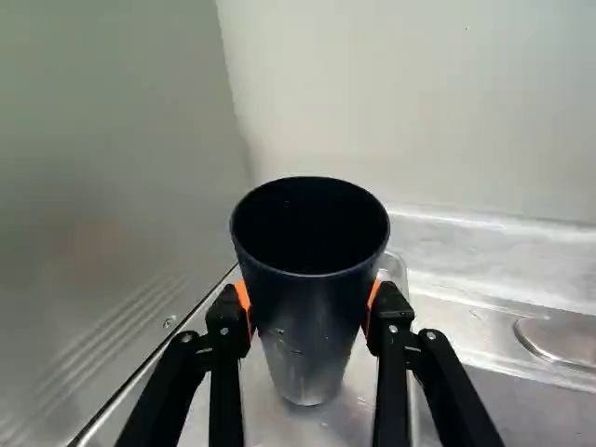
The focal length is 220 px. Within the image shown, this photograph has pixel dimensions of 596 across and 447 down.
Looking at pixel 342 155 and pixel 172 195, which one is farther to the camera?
pixel 342 155

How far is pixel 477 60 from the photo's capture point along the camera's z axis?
0.225 meters

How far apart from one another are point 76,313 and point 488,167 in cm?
42.1

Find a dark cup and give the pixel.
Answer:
(313, 307)

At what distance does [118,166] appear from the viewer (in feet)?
0.539

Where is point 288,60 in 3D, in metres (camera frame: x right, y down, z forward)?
(-0.024, -0.222, 0.286)

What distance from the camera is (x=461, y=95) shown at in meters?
0.244

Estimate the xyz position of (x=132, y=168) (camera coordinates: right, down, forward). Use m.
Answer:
(-0.136, -0.050, 0.174)

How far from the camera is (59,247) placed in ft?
0.454

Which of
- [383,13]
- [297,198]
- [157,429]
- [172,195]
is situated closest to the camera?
[157,429]

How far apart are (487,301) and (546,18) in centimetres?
30.8

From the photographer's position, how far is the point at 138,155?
0.577ft

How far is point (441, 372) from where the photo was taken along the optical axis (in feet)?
0.325

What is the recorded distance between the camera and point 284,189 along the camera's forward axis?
0.430 ft

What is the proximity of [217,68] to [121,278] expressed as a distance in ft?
0.747

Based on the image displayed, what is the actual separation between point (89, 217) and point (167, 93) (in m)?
0.119

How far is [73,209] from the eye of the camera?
0.468ft

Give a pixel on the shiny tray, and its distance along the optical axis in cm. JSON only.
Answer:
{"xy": [348, 423], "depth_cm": 18.2}

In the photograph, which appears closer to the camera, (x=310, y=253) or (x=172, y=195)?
(x=310, y=253)
